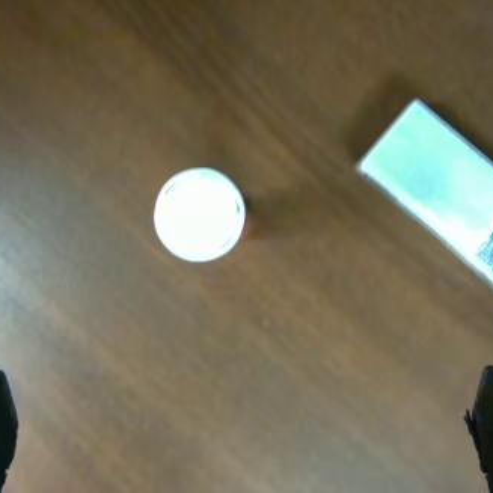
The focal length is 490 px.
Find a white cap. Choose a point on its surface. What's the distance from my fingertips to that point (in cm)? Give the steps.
Where the fingertips would meet: at (243, 396), depth ≈ 9.5 cm
White cap: at (198, 211), depth ≈ 18.7 cm
Forward = object depth − fingertip depth = 18.7 − 9.5 = 9.2 cm
Right of the fingertips ≈ -1.8 cm
Down from the fingertips ≈ -3.8 cm
Total distance = √(forward² + right² + down²) = √(9.2² + (-1.8)² + (-3.8)²) = 10.1 cm
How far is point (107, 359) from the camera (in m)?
0.328
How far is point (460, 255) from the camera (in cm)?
31.1
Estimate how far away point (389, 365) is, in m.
0.314
